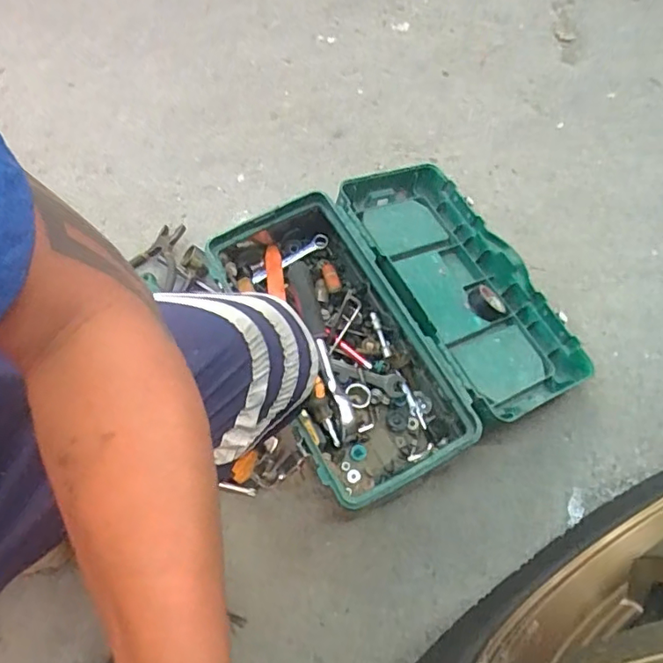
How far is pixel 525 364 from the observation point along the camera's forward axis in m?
0.688

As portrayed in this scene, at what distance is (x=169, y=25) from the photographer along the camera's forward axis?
41.04 inches

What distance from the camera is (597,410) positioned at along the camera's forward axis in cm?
69.4

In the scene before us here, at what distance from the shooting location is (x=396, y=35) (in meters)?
0.974

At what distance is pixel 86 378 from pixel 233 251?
520 millimetres

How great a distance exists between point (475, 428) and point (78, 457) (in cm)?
42.3

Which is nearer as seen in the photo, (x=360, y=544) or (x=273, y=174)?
(x=360, y=544)

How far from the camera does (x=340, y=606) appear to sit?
61.5 cm

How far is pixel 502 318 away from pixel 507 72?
0.425m

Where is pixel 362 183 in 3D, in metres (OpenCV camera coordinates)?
(0.042, -0.199, 0.761)

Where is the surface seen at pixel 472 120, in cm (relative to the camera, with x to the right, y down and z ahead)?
(21.8, -32.5, 87.4)

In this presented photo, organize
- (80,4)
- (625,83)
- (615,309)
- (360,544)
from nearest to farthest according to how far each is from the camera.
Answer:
(360,544)
(615,309)
(625,83)
(80,4)

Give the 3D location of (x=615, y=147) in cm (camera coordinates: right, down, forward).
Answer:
(40.4, -26.2, 80.7)

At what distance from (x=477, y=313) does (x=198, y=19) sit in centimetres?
76.7

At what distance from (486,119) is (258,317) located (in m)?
0.563

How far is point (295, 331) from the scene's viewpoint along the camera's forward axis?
0.513m

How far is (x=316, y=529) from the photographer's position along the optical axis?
658 millimetres

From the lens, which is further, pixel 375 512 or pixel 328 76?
pixel 328 76

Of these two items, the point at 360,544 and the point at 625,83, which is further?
the point at 625,83

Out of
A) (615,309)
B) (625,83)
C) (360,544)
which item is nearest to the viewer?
(360,544)

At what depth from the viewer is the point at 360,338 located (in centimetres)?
70.8

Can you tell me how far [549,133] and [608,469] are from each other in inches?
19.25

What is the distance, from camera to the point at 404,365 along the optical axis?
699 mm
